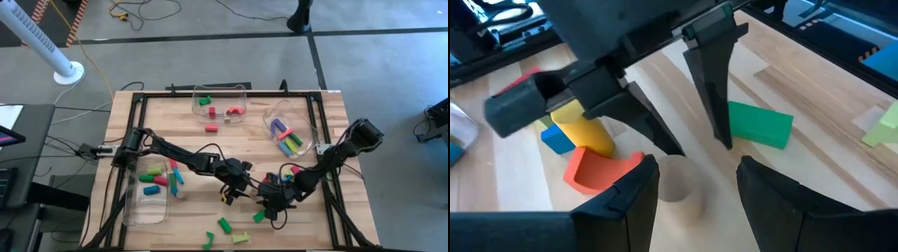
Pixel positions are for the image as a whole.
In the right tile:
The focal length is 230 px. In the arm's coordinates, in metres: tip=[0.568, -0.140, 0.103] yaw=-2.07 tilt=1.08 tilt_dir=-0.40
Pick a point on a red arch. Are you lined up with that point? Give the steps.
Red arch: at (599, 169)
Spot straight below the gripper: (709, 224)
Error right in the image ≈ -0.085 m
Error up in the image ≈ 0.041 m
Image right, in the arm's axes = (cos(yaw), sin(yaw)) = (cos(-2.07), sin(-2.07)) = (-0.479, -0.878)
Image up, in the arm's axes = (-sin(yaw), cos(yaw)) = (0.878, -0.479)
Move = error right × image right + error up × image up = -0.085 × (-0.479, -0.878) + 0.041 × (0.878, -0.479) = (0.077, 0.055) m
New position = tip + move = (0.568, -0.140) + (0.077, 0.055) = (0.645, -0.085) m
Length of the move = √(0.077² + 0.055²) = 0.095 m
Lined up (within 0.02 m)? 0.095 ≥ 0.02, so no
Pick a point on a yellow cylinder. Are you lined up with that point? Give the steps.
Yellow cylinder: at (579, 127)
Spot straight below the gripper: (709, 224)
Error right in the image ≈ -0.089 m
Error up in the image ≈ 0.056 m
Image right, in the arm's axes = (cos(yaw), sin(yaw)) = (cos(-2.07), sin(-2.07)) = (-0.479, -0.878)
Image up, in the arm's axes = (-sin(yaw), cos(yaw)) = (0.878, -0.479)
Move = error right × image right + error up × image up = -0.089 × (-0.479, -0.878) + 0.056 × (0.878, -0.479) = (0.092, 0.051) m
New position = tip + move = (0.568, -0.140) + (0.092, 0.051) = (0.660, -0.089) m
Length of the move = √(0.092² + 0.051²) = 0.105 m
Lined up (within 0.02 m)? 0.105 ≥ 0.02, so no
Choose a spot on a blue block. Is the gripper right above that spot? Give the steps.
Blue block: at (557, 139)
Spot straight below the gripper: (709, 224)
Error right in the image ≈ -0.128 m
Error up in the image ≈ 0.070 m
Image right, in the arm's axes = (cos(yaw), sin(yaw)) = (cos(-2.07), sin(-2.07)) = (-0.479, -0.878)
Image up, in the arm's axes = (-sin(yaw), cos(yaw)) = (0.878, -0.479)
Move = error right × image right + error up × image up = -0.128 × (-0.479, -0.878) + 0.070 × (0.878, -0.479) = (0.123, 0.079) m
New position = tip + move = (0.568, -0.140) + (0.123, 0.079) = (0.691, -0.061) m
Length of the move = √(0.123² + 0.079²) = 0.146 m
Lined up (within 0.02 m)? 0.146 ≥ 0.02, so no
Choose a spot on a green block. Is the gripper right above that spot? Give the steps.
Green block: at (759, 124)
Spot straight below the gripper: (709, 224)
Error right in the image ≈ 0.053 m
Error up in the image ≈ 0.074 m
Image right, in the arm's axes = (cos(yaw), sin(yaw)) = (cos(-2.07), sin(-2.07)) = (-0.479, -0.878)
Image up, in the arm's axes = (-sin(yaw), cos(yaw)) = (0.878, -0.479)
Move = error right × image right + error up × image up = 0.053 × (-0.479, -0.878) + 0.074 × (0.878, -0.479) = (0.040, -0.082) m
New position = tip + move = (0.568, -0.140) + (0.040, -0.082) = (0.608, -0.222) m
Length of the move = √(0.040² + (-0.082)²) = 0.091 m
Lined up (within 0.02 m)? 0.091 ≥ 0.02, so no
